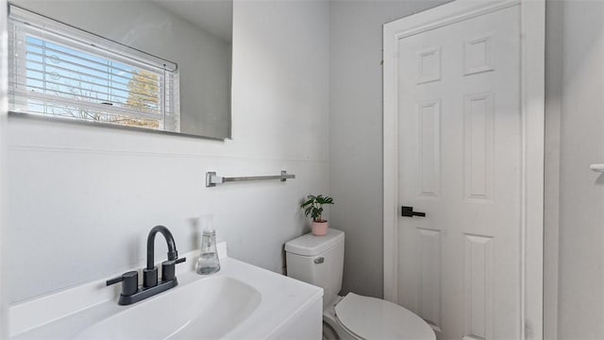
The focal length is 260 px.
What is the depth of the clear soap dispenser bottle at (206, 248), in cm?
91.7
